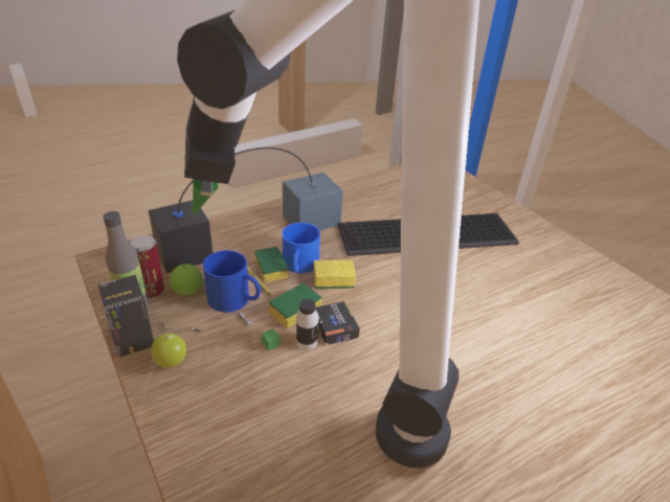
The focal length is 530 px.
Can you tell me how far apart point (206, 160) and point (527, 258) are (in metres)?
0.90

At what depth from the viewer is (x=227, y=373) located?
0.97 metres

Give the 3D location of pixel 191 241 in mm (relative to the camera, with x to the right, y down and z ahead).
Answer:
(-323, -22, 1169)

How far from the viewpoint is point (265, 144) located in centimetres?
279.4

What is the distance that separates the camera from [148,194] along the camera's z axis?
8.933ft

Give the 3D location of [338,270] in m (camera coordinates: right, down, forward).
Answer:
(0.007, 0.043, 1.169)

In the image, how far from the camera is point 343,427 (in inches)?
35.20

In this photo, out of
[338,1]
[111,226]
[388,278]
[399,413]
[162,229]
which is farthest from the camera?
[388,278]

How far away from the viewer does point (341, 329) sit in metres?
1.04

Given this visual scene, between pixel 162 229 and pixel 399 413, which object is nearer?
pixel 399 413

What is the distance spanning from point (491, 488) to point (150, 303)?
2.416 ft

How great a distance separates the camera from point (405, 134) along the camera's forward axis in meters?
0.57

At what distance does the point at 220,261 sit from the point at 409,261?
0.58 metres

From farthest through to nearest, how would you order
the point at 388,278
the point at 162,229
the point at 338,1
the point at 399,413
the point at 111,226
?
1. the point at 388,278
2. the point at 162,229
3. the point at 111,226
4. the point at 399,413
5. the point at 338,1

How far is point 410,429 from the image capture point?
800 mm

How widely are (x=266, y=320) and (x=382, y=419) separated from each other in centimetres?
33.5

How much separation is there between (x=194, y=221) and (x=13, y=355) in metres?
1.15

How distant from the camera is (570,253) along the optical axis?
4.354ft

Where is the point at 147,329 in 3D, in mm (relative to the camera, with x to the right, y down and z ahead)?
(-354, 149, 978)

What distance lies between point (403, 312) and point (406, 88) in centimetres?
29.8

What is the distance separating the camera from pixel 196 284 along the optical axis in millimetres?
1104

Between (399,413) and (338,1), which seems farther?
(399,413)
